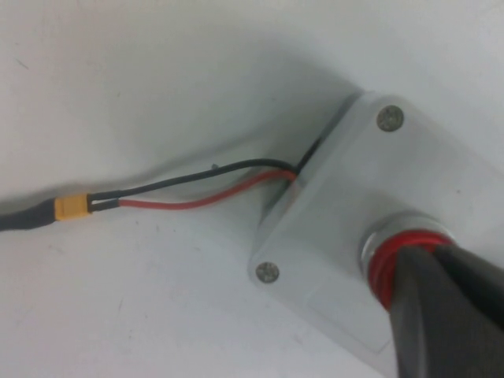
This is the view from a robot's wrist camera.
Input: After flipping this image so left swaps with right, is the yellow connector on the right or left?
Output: Right
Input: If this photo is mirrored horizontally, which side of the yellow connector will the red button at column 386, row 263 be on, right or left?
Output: Left
